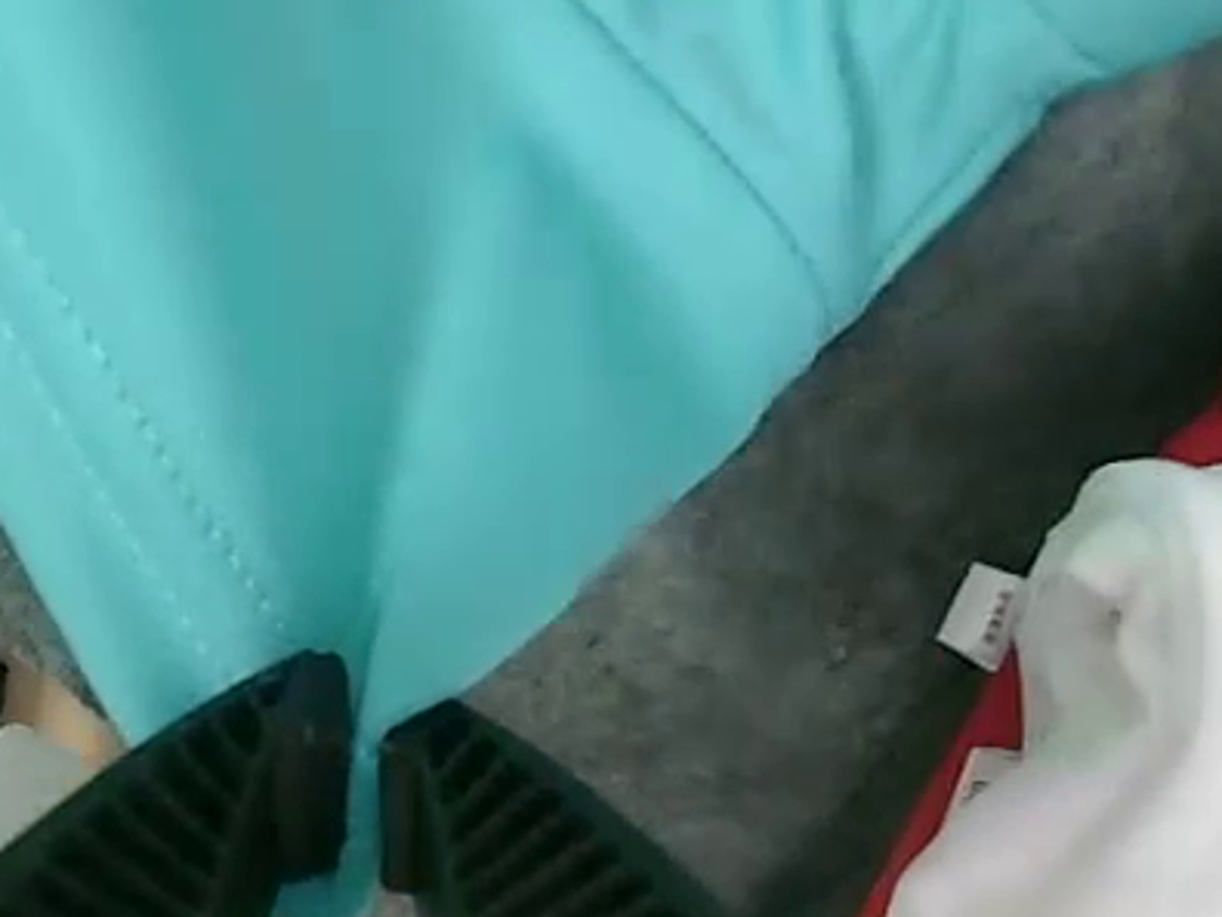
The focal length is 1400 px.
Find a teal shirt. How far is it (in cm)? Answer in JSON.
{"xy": [587, 72], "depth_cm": 16.2}
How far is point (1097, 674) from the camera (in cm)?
15.5
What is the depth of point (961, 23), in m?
0.167
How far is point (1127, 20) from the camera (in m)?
0.172
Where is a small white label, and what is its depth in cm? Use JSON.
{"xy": [976, 628], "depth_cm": 21.4}
